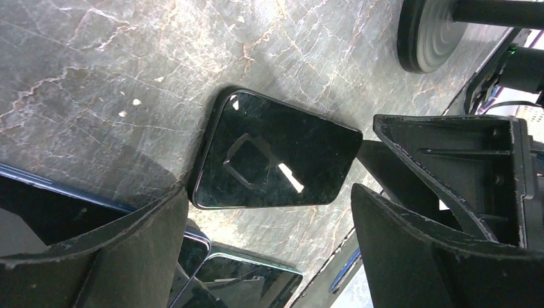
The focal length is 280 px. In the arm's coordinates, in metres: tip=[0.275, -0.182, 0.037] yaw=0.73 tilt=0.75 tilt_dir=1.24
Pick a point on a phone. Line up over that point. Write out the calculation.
Phone: pixel (276, 155)
Spot straight below the gripper: (244, 168)
Error right in the image ~ 0.025 m
Error up in the image ~ -0.001 m
Image right, in the arm's axes = (cos(yaw), sin(yaw)) = (cos(0.73), sin(0.73)) = (0.745, 0.667)
Image up, in the arm's axes = (-sin(yaw), cos(yaw)) = (-0.667, 0.745)
Move = error right * image right + error up * image up = 0.025 * (0.745, 0.667) + (-0.001) * (-0.667, 0.745) = (0.019, 0.016) m
Goal = tip + move = (0.275, -0.182) + (0.019, 0.016) = (0.294, -0.166) m
Length of the move = sqrt(0.019**2 + 0.016**2) = 0.025 m
Lined up before the move (within 0.02 m)? 0.025 >= 0.02, so no
